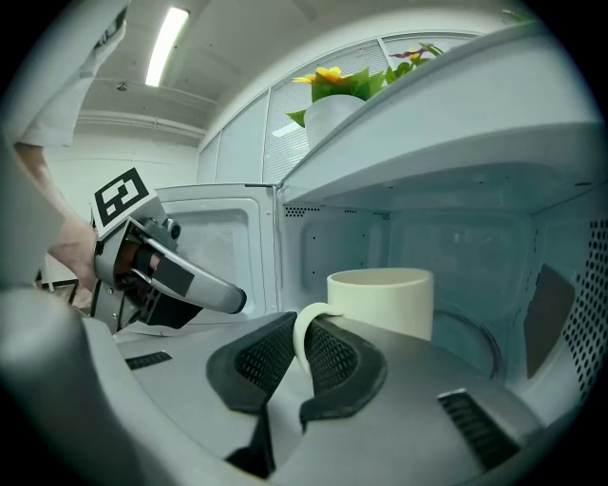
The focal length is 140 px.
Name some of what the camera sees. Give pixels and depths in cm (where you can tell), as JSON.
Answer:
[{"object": "microwave", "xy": [446, 123]}, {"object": "cup", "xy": [382, 299], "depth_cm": 8.2}]

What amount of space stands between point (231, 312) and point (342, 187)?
135 millimetres

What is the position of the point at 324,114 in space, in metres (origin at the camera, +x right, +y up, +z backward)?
(0.026, 0.157, -0.142)

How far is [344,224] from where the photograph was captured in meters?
0.27

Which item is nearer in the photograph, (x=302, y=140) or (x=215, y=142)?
(x=302, y=140)

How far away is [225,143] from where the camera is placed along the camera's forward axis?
1513 mm

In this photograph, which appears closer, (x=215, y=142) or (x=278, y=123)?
(x=278, y=123)

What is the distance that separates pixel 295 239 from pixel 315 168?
0.416 ft

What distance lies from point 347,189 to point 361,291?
0.07m

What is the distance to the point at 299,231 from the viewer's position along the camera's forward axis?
222 millimetres

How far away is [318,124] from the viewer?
0.500ft

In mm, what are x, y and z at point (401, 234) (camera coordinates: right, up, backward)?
(219, 14, -284)

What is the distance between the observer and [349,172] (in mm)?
76

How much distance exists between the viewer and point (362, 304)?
0.288ft

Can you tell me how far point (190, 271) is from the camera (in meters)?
0.10

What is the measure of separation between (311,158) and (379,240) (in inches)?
10.57

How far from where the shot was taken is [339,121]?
0.14 meters

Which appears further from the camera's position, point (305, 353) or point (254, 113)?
point (254, 113)
